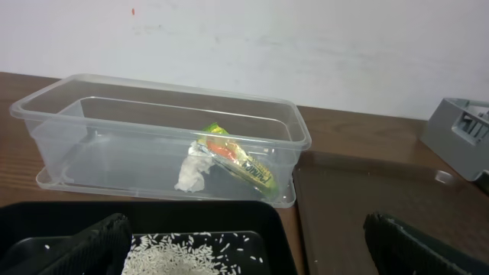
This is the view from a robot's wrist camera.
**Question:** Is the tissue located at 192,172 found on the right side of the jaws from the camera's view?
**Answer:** no

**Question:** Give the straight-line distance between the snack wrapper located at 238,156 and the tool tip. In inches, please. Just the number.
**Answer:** 7.2

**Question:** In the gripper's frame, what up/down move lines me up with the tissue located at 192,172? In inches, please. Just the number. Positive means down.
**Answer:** 3.6

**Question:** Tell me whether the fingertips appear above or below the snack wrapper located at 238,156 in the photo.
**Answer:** below

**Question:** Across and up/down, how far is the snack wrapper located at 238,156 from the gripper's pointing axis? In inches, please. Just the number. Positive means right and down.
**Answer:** -0.4, 2.7

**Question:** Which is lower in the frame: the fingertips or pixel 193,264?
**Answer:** pixel 193,264

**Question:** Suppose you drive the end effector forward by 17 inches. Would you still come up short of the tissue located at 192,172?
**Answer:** no

